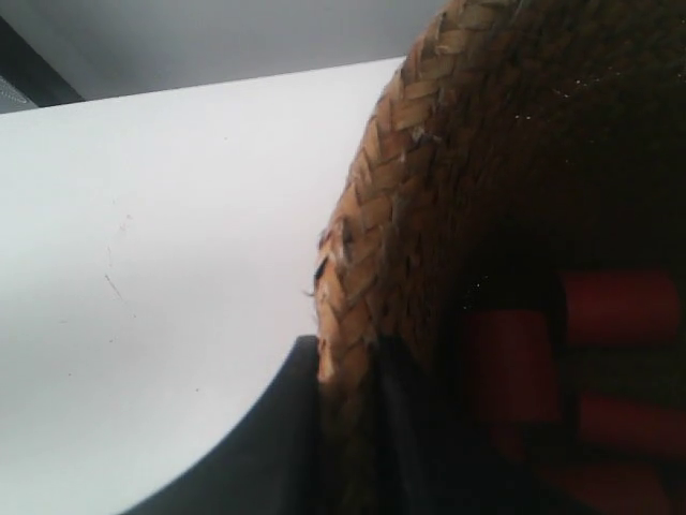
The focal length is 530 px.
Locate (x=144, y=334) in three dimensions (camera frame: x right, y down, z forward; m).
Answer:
(-0.129, 0.066, 0.349)

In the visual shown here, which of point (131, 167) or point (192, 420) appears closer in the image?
point (192, 420)

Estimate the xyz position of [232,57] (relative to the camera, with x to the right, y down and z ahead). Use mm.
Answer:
(-188, -305, 916)

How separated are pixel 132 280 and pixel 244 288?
80mm

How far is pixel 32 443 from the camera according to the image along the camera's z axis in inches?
12.99

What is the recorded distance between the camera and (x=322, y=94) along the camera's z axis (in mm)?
402

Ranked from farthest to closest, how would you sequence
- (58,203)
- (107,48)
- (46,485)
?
(107,48) → (58,203) → (46,485)

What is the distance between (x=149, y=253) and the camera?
0.370 meters

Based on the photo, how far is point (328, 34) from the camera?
86.5cm

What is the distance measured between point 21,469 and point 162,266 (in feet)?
0.480

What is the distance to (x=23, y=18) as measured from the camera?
33.59 inches

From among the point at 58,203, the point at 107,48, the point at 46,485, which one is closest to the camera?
the point at 46,485

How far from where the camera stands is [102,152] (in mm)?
406

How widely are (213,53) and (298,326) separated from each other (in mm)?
704

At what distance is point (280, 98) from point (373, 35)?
52.1 cm

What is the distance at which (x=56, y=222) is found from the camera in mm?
388

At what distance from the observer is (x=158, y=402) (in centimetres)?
33.1

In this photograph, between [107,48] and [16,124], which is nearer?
[16,124]

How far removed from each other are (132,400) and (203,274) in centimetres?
8.9

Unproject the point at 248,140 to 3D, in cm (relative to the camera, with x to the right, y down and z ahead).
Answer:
(-7.0, -7.0, 39.5)

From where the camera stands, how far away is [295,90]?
1.334 ft

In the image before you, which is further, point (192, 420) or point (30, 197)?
point (30, 197)

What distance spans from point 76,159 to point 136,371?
17.5 centimetres
